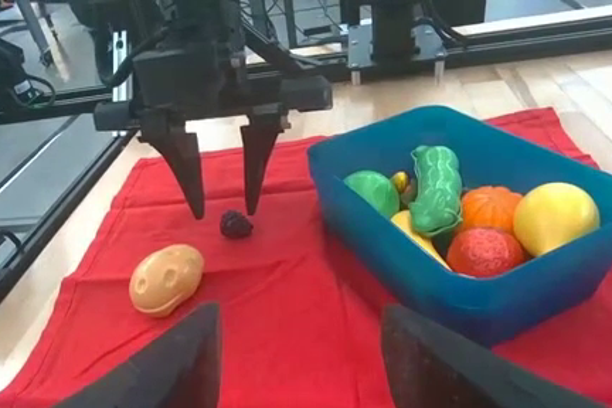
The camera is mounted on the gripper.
On a round trip from its current spot to the tupperware and back, does the gripper's outbound leg head left in the camera view?
no
Is the gripper's horizontal pixel coordinate larger or smaller than the tupperware's, when x is measured from the left edge of the camera image?
smaller
Which of the yellow lemon or the tupperware has the larger y coordinate if y increases downward in the image?
the tupperware
Scanning the photo from top to bottom, do you reach the yellow lemon after the tupperware?
no
